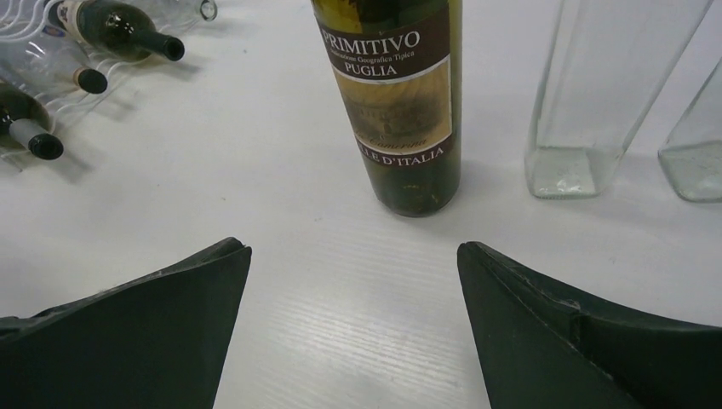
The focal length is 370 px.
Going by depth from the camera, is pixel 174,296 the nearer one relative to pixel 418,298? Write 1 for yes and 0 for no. 1
